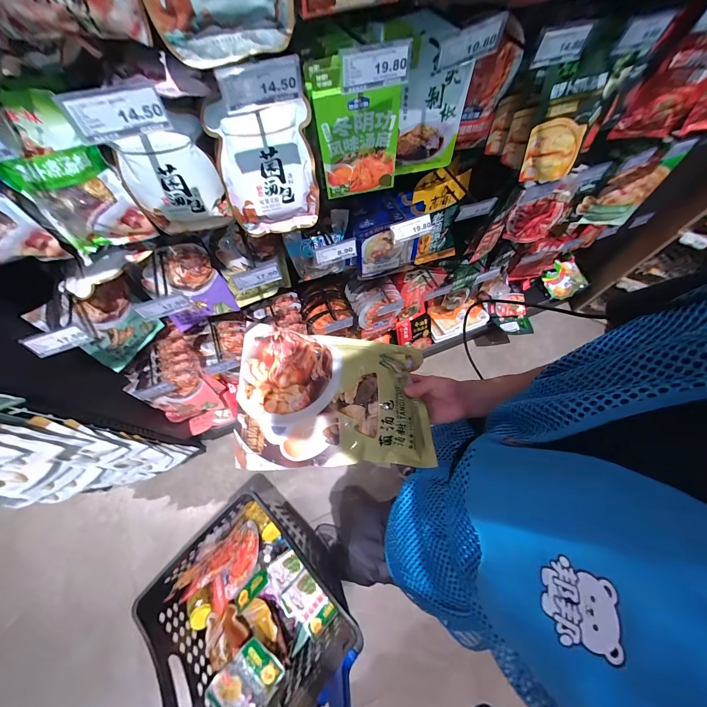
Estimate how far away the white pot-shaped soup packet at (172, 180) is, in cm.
53.2
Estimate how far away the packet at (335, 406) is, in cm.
42.9
